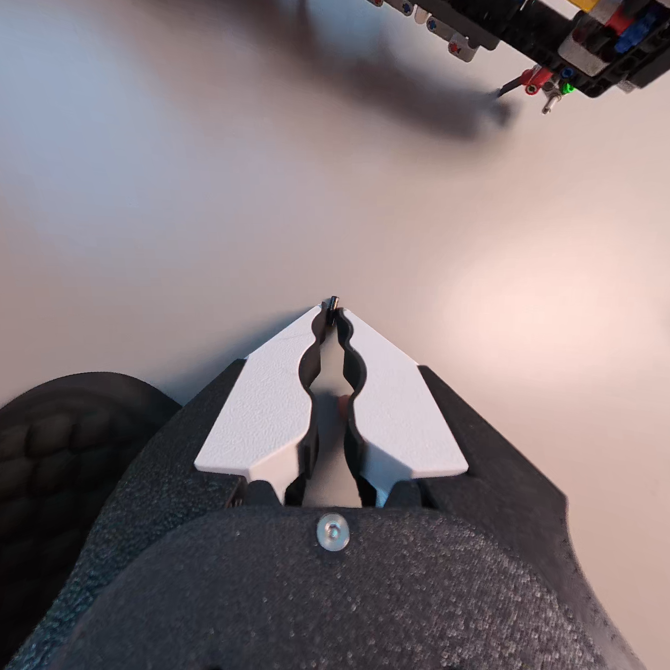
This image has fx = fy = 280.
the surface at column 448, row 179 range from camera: 17.0cm
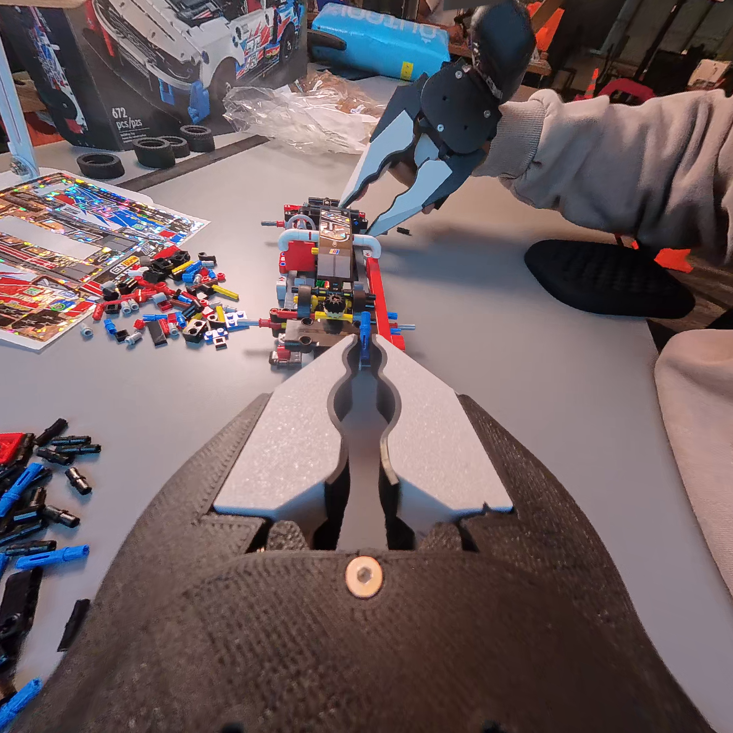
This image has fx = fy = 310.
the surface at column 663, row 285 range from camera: 34.6cm
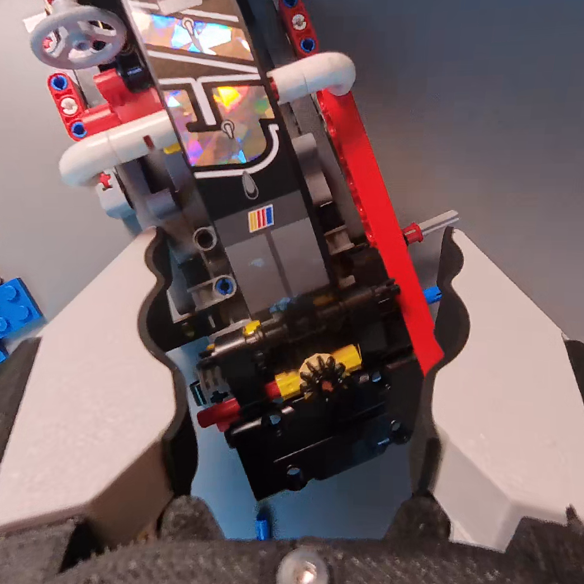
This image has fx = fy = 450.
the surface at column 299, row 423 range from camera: 12.7cm
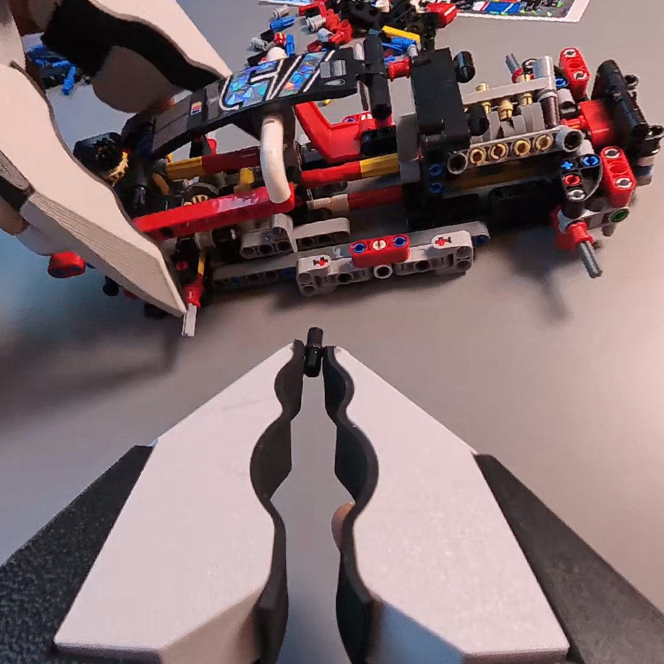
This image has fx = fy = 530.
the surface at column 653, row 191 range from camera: 23.0cm
